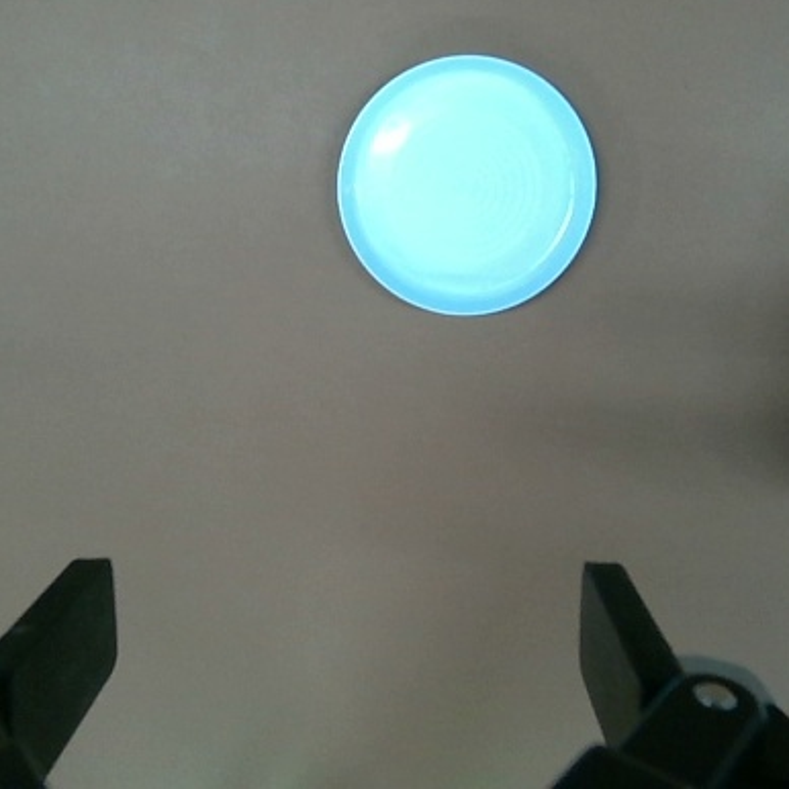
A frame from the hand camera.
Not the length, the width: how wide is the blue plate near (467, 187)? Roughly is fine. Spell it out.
Nineteen centimetres.
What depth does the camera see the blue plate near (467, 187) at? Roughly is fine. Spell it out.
Fifty-eight centimetres.
